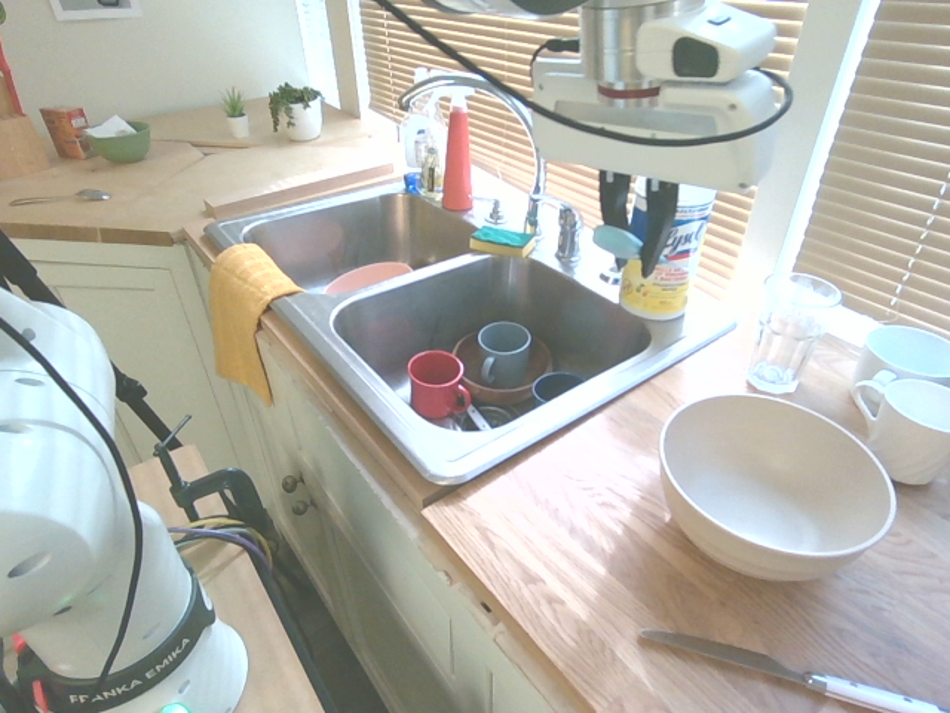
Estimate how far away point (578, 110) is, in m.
0.470
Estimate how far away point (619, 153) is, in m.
0.461
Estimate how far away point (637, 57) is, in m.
0.385
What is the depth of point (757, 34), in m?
0.359
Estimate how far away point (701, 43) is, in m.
0.359
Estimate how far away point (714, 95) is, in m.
0.379
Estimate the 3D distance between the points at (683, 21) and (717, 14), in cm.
2.7
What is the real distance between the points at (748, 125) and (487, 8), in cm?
18.3
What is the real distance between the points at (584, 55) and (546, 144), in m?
0.098
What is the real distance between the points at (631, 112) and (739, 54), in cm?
9.6
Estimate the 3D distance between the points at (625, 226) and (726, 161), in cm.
11.6
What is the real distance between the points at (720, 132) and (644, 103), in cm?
6.2
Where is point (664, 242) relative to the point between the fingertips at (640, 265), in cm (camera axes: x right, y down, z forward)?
1.2, -1.5, -2.9
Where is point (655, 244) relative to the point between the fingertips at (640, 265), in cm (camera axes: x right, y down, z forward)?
0.2, -1.2, -3.8
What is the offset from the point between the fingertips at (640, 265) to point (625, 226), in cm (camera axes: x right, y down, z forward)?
-1.9, -3.0, -2.3
